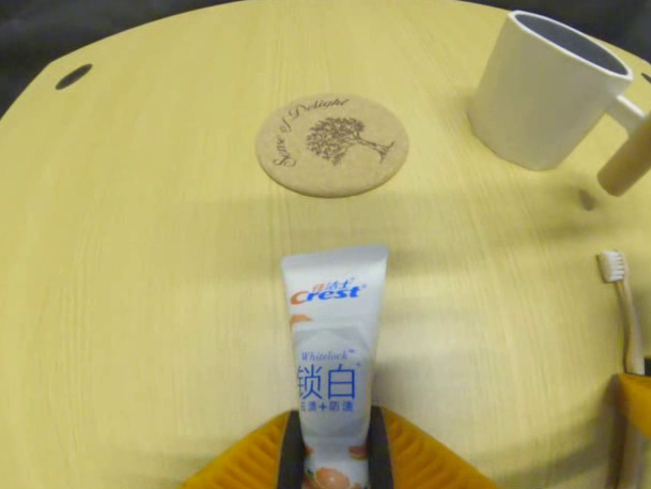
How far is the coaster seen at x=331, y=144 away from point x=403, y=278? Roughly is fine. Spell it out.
Eleven centimetres
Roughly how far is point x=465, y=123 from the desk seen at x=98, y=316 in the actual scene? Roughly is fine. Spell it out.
Thirty centimetres
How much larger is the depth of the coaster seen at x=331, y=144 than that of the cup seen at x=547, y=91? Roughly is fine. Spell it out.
Eight centimetres
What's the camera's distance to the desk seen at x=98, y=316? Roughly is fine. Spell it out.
Seventeen centimetres
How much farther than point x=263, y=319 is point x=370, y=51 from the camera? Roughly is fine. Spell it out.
Twelve centimetres
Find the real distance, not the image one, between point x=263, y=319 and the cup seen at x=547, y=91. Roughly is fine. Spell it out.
Twenty-one centimetres
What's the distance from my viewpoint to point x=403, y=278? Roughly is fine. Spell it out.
Eighteen centimetres
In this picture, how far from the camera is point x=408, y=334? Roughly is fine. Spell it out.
Sixteen centimetres
